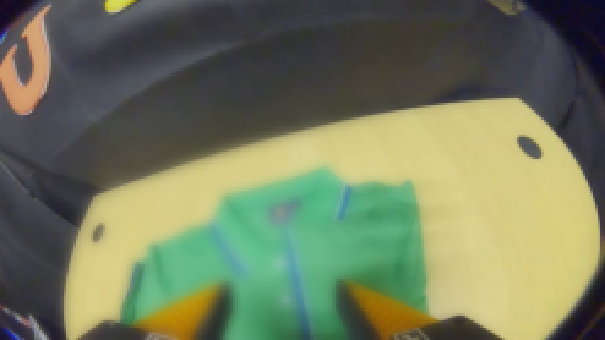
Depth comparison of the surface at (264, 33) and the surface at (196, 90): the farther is the surface at (196, 90).
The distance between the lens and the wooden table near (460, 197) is 21.5 cm.
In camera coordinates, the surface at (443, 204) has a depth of 21.5 cm.
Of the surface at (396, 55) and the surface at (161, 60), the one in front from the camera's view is the surface at (161, 60).
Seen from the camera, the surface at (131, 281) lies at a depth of 21.1 cm.
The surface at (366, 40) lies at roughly 24.4 cm from the camera.
